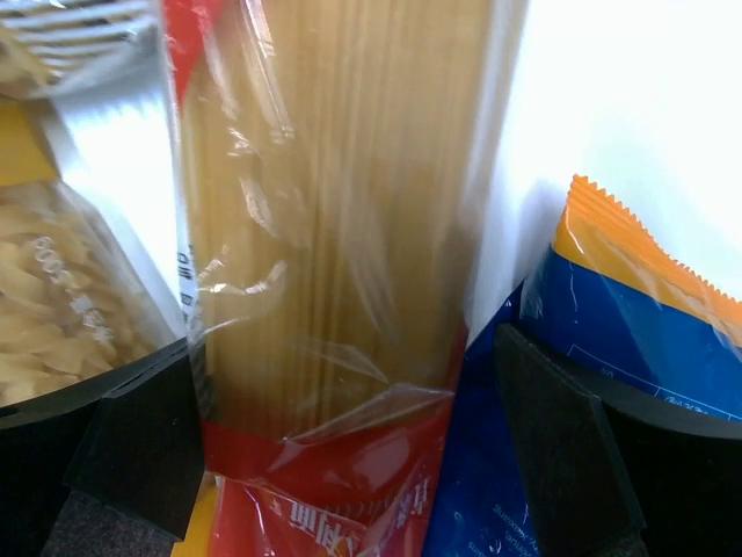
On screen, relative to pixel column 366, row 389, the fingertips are higher.
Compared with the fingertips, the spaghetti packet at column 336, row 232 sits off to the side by 3 millimetres to the left.
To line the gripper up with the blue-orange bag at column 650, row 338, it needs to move 70 millimetres to the right.
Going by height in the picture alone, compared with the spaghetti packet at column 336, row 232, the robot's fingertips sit lower.
